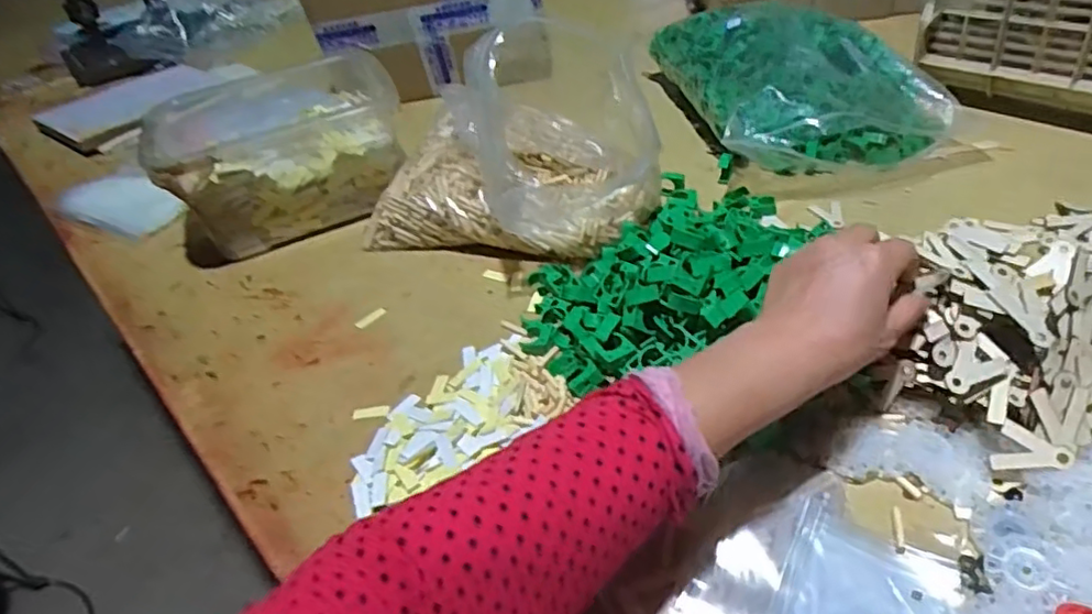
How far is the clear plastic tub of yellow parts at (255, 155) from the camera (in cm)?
78.9
